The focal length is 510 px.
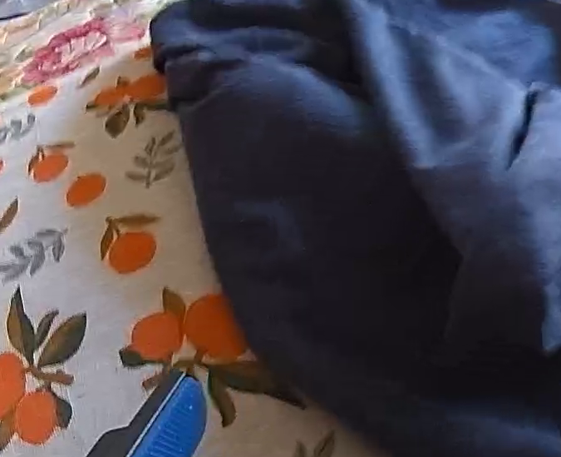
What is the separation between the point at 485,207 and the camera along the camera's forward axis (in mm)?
121

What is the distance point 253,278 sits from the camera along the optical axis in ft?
0.543

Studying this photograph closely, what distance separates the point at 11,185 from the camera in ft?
0.765

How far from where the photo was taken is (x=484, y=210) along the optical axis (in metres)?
0.120

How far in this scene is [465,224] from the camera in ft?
0.400

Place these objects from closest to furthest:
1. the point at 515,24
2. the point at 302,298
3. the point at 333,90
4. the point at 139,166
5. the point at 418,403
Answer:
the point at 418,403 < the point at 302,298 < the point at 333,90 < the point at 139,166 < the point at 515,24

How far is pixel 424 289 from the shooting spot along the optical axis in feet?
0.462

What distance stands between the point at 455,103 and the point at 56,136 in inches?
7.91

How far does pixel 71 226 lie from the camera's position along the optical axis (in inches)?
8.22

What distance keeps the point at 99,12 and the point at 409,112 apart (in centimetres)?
105.5

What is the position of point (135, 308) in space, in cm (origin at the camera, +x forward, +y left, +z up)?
(17.8, 5.3, -2.8)

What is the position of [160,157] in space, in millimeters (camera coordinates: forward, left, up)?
(231, 56, 32)

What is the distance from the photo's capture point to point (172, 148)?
0.235m

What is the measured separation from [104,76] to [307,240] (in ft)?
0.649

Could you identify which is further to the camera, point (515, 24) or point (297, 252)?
point (515, 24)

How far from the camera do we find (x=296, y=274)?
15.8 centimetres

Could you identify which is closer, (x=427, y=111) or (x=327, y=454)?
(x=327, y=454)

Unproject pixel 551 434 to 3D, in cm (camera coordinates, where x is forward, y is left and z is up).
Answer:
(10.9, -6.7, -5.3)

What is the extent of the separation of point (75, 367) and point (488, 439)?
0.439 ft

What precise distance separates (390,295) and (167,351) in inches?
2.98

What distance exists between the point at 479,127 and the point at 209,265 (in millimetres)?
106

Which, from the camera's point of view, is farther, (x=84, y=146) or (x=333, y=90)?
(x=84, y=146)

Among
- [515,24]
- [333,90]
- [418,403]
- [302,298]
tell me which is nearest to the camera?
[418,403]
